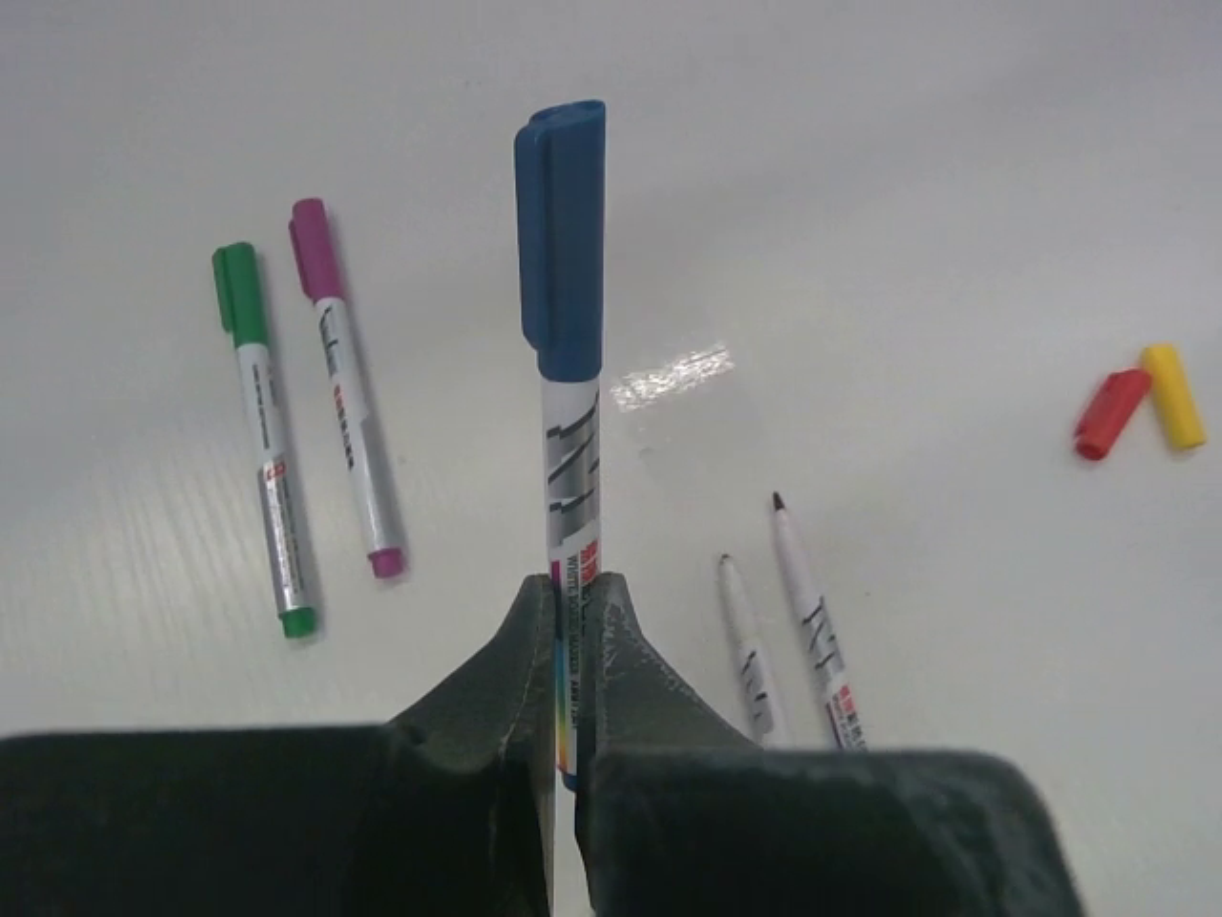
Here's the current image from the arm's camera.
An arrow in the image starts at the blue cap at x=562, y=144 and ends at the purple pen cap at x=308, y=228. Ignoring vertical movement, which way does it point, right or left?
Answer:
left
A list sorted from nearest to farthest from the camera puts the red cap at x=1121, y=390 before the blue cap at x=562, y=144. Is that order correct or wrong?
Answer:
wrong
From the camera's viewpoint, on which side of the purple pen cap at x=308, y=228 is the blue cap at x=562, y=144 not located: right or left?
Answer:
left
If you cut the photo in half but wanted to keep the yellow cap at x=1159, y=362, which half would you throw away, right or left?
Answer:
left
If a portrait-mode effect kept the foreground crisp and blurred the background, which of the red cap at x=1121, y=390 or the blue cap at x=562, y=144 would end up sharper?
Answer:
the blue cap
Suppose a camera move to centre the red cap at x=1121, y=390 is too large. Which side of centre will the red cap at x=1121, y=390 end up on, left or right?
Answer:
left
